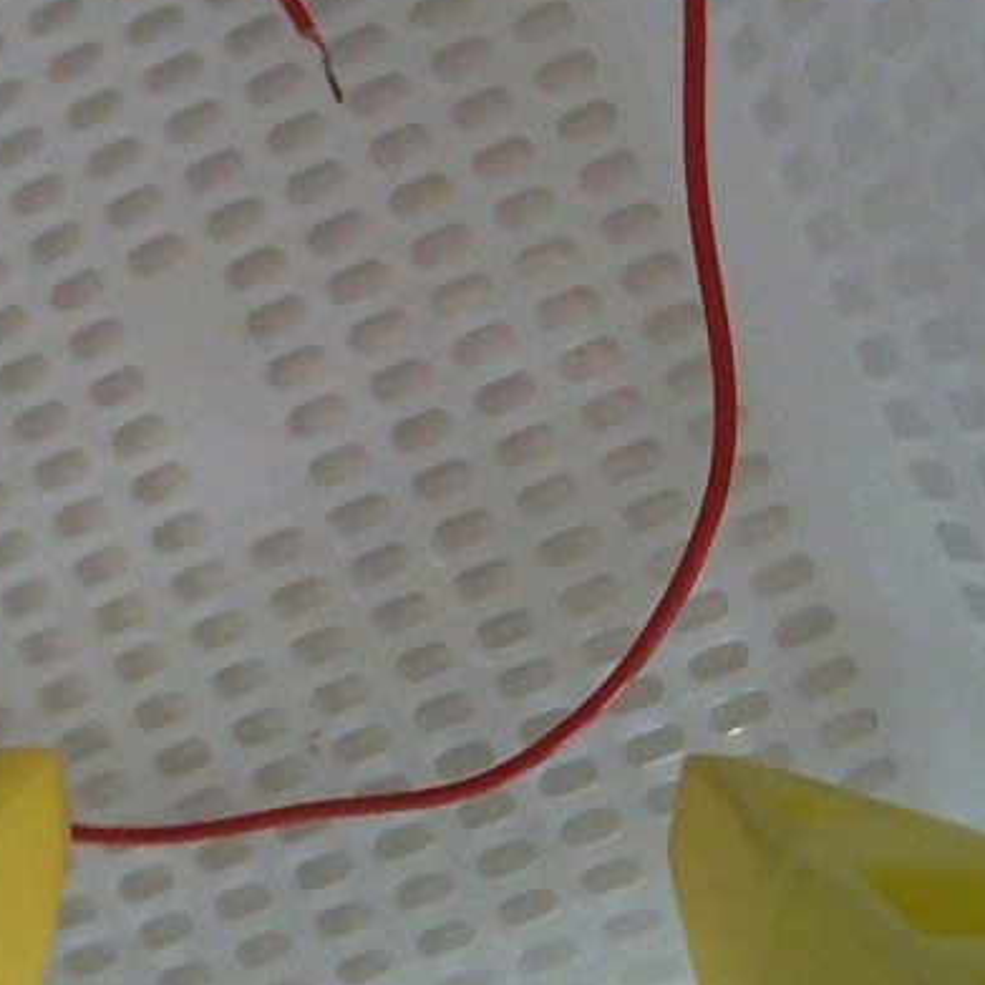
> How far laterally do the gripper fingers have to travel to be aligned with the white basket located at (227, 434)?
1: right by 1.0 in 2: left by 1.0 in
2: left by 1.0 in
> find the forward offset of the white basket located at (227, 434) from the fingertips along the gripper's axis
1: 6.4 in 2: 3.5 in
2: 3.5 in
